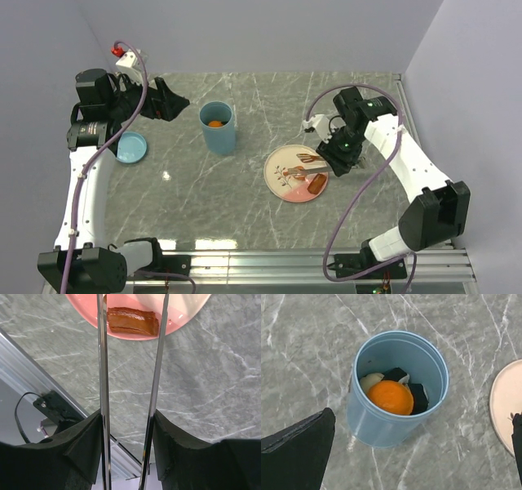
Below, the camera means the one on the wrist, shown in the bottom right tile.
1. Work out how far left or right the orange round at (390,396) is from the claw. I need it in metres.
0.049 m to the left.
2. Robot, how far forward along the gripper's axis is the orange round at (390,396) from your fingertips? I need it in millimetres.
Approximately 146 mm.
